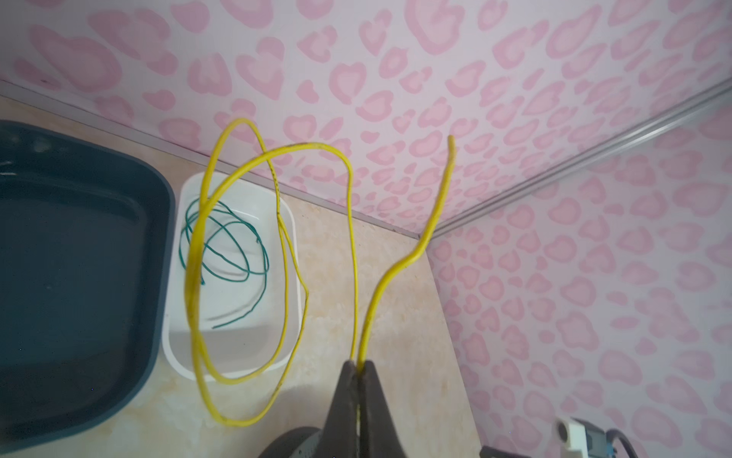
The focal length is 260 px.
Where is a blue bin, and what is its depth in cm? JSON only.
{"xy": [79, 278], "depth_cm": 26.6}
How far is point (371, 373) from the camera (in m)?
0.084
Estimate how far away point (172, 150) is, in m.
0.404
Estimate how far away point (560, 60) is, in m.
0.436
